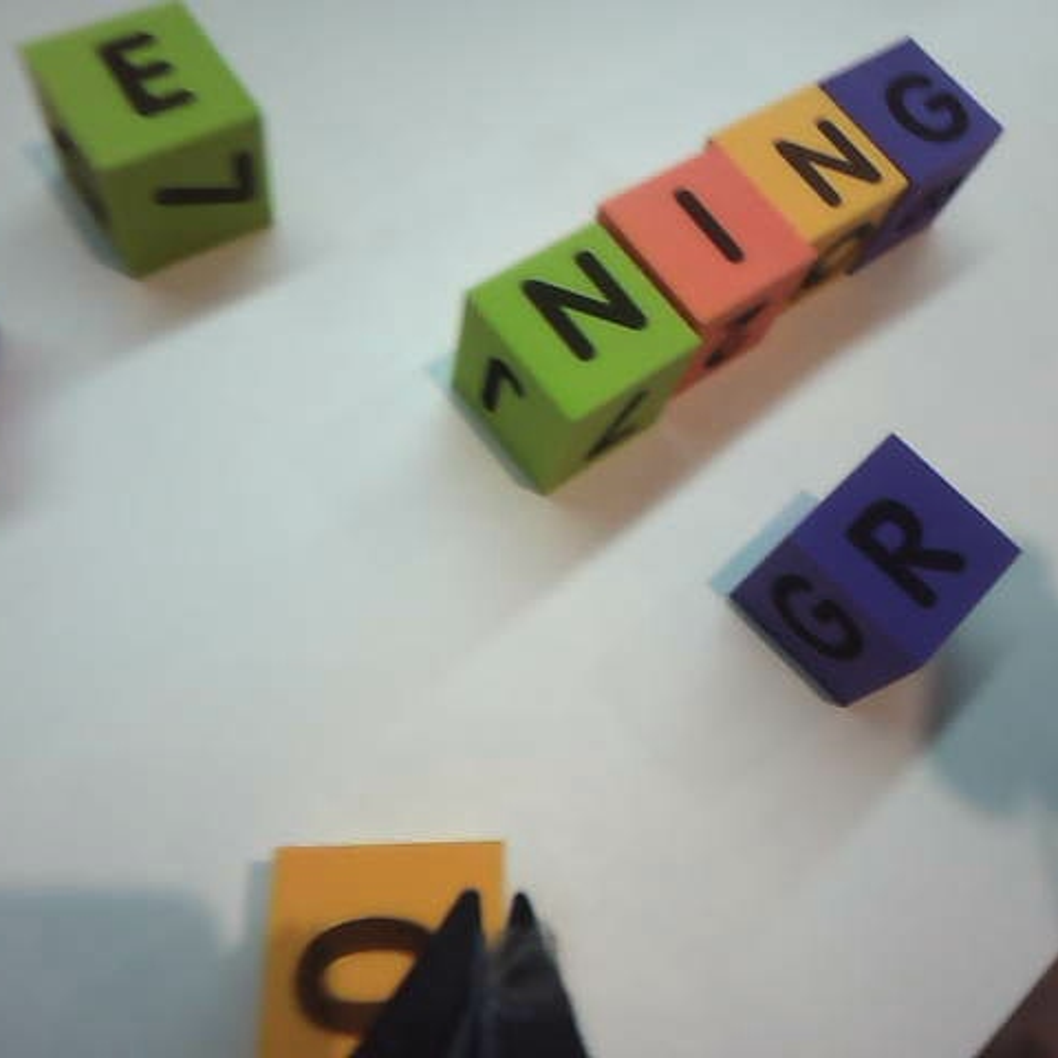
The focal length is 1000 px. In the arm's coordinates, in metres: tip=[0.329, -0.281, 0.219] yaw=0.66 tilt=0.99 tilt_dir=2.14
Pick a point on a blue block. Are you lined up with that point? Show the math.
Blue block: at (871, 583)
Spot straight below the gripper: (448, 1004)
Offset right in the picture ≈ 0.105 m
Offset up in the picture ≈ 0.104 m
Picture right, in the arm's axes = (cos(yaw), sin(yaw)) = (cos(0.66), sin(0.66)) = (0.790, 0.613)
Picture up, in the arm's axes = (-sin(yaw), cos(yaw)) = (-0.613, 0.790)
Move = offset right × picture right + offset up × picture up = 0.105 × (0.790, 0.613) + 0.104 × (-0.613, 0.790) = (0.019, 0.147) m
Goal = tip + move = (0.329, -0.281) + (0.019, 0.147) = (0.348, -0.134) m
Distance to move = √(0.019² + 0.147²) = 0.148 m
Lined up (within 0.02 m)? 0.148 ≥ 0.02, so no
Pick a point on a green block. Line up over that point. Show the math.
Green block: at (574, 347)
Spot straight below the gripper: (448, 1004)
Offset right in the picture ≈ 0.020 m
Offset up in the picture ≈ 0.166 m
Picture right, in the arm's axes = (cos(yaw), sin(yaw)) = (cos(0.66), sin(0.66)) = (0.790, 0.613)
Picture up, in the arm's axes = (-sin(yaw), cos(yaw)) = (-0.613, 0.790)
Move = offset right × picture right + offset up × picture up = 0.020 × (0.790, 0.613) + 0.166 × (-0.613, 0.790) = (-0.086, 0.143) m
Goal = tip + move = (0.329, -0.281) + (-0.086, 0.143) = (0.243, -0.138) m
Distance to move = √((-0.086)² + 0.143²) = 0.167 m
Lined up before moving (within 0.02 m)? 0.167 ≥ 0.02, so no
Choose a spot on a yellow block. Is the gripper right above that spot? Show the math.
Yellow block: at (803, 153)
Spot straight below the gripper: (448, 1004)
Offset right in the picture ≈ 0.095 m
Offset up in the picture ≈ 0.255 m
Picture right, in the arm's axes = (cos(yaw), sin(yaw)) = (cos(0.66), sin(0.66)) = (0.790, 0.613)
Picture up, in the arm's axes = (-sin(yaw), cos(yaw)) = (-0.613, 0.790)
Move = offset right × picture right + offset up × picture up = 0.095 × (0.790, 0.613) + 0.255 × (-0.613, 0.790) = (-0.081, 0.260) m
Goal = tip + move = (0.329, -0.281) + (-0.081, 0.260) = (0.248, -0.021) m
Distance to move = √((-0.081)² + 0.260²) = 0.272 m
Lined up (within 0.02 m)? 0.272 ≥ 0.02, so no
